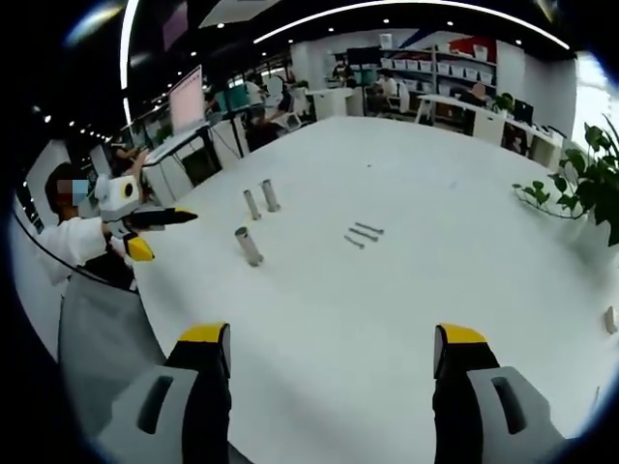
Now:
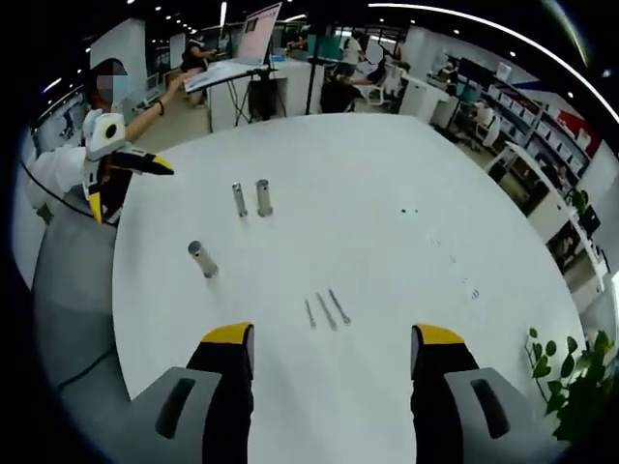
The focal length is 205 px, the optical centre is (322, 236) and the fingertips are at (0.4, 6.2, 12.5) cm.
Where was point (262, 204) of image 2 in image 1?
[271, 201]
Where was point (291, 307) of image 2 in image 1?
[337, 244]
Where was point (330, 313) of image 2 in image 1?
[365, 234]
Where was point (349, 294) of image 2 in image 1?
[372, 217]
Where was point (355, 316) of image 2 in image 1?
[385, 226]
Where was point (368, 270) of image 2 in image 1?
[371, 202]
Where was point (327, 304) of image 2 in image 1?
[359, 230]
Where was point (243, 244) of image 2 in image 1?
[271, 231]
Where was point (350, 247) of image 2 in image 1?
[351, 197]
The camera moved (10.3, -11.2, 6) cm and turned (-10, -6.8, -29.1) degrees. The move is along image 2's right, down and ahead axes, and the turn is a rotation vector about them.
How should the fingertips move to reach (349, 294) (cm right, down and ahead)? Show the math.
Same point in image 1: (372, 217)
Lens distortion: small
Corrected for the turn = (372, 217) rotated by (10, 6.8, 29.1) degrees = (411, 215)
Parallax in y = 215 - 294 = -79 px
Pixels from centre = 215 - 236 = -21 px
Depth = (focal length * move down - pixels from centre * move ahead) / parallax = (205 * (-11.2) - (-21) * 6) / (-79) = (-2296 - (-126)) / (-79) = -2170 / (-79) = 27.5 cm
Right of the camera ~ 3.8 cm
Down from the camera ~ 8.0 cm
From the fingertips = (right, down, depth) - fingertips = (3.8, 8.0, 27.5) - (0.4, 6.2, 12.5) = (3.4, 1.8, 15.0) cm
Would closing now pinch that exact spot? no
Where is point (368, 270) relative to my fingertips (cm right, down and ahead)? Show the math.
Same point in image 1: (371, 202)
Lens distortion: small
Corrected for the turn = (371, 202) rotated by (10, 6.8, 29.1) degrees = (419, 200)
Parallax in y = 200 - 270 = -70 px
Pixels from centre = 200 - 236 = -36 px
Depth = (focal length * move down - pixels from centre * move ahead) / parallax = (205 * (-11.2) - (-36) * 6) / (-70) = (-2296 - (-216)) / (-70) = -2080 / (-70) = 29.7 cm
Right of the camera ~ 6.8 cm
Down from the camera ~ 5.0 cm
From the fingertips = (right, down, depth) - fingertips = (6.8, 5.0, 29.7) - (0.4, 6.2, 12.5) = (6.4, -1.2, 17.2) cm
Would closing now pinch that exact spot? no
